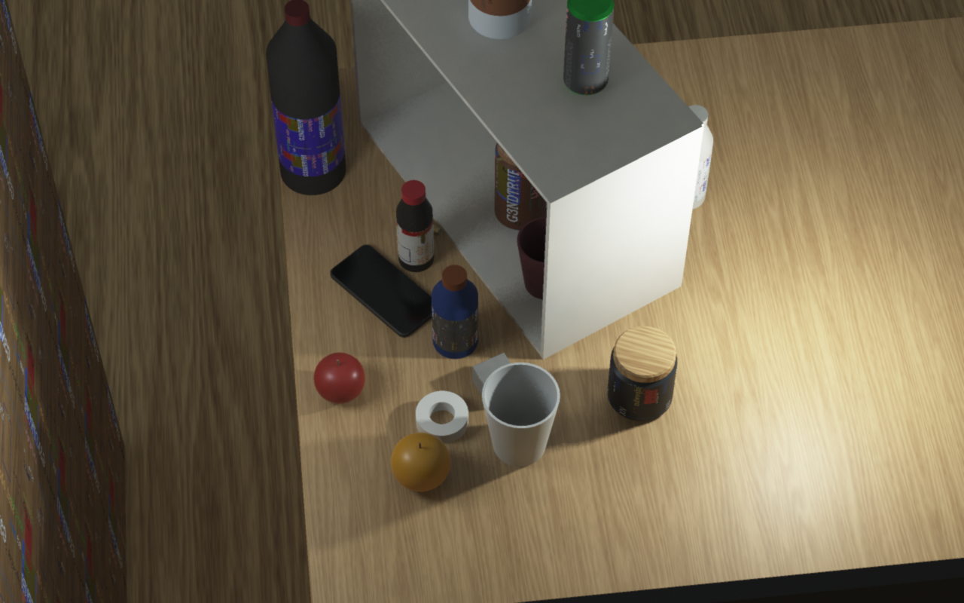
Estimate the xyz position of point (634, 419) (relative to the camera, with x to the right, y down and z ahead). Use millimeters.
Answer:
(186, 144, 2543)

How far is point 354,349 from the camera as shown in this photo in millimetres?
2611

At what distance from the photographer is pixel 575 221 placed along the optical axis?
2.402m

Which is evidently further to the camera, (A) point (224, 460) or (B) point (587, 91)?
(A) point (224, 460)

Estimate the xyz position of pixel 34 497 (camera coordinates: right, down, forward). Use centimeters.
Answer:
(-55.4, 24.2, 257.5)

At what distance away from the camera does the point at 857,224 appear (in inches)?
107.38

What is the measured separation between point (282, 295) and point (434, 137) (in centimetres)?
108.0

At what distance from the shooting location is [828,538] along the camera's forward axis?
2458mm

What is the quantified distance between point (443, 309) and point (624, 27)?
1802mm

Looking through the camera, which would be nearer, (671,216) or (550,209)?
(550,209)

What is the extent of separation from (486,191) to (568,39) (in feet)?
1.357

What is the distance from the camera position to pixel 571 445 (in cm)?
253.1

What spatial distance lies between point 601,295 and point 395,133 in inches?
16.46

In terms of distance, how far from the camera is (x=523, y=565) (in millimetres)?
2436

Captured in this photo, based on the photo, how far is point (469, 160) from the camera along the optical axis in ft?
9.120

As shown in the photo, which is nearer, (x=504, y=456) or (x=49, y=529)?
(x=504, y=456)

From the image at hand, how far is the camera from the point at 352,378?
99.45 inches
